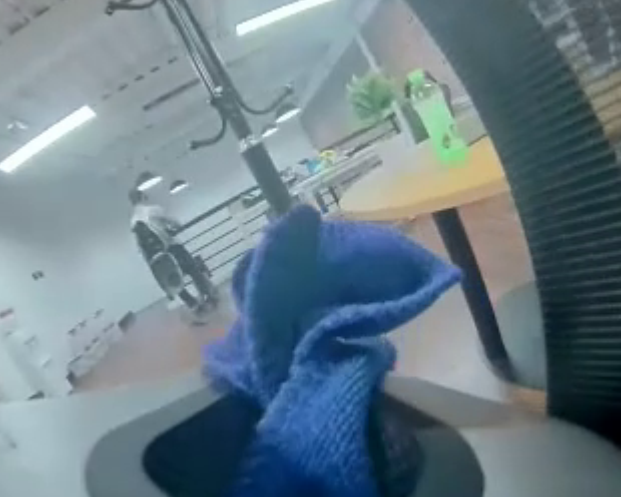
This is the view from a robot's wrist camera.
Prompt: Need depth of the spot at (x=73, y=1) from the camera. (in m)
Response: 1.461 metres

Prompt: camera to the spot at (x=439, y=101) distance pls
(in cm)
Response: 53.7 centimetres

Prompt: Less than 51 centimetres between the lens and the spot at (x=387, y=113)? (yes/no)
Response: no

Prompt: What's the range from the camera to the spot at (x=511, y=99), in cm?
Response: 10.0 centimetres

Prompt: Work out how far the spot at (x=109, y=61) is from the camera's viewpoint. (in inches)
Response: 99.1 inches

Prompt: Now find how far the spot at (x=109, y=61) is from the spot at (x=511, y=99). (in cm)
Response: 386.3 centimetres

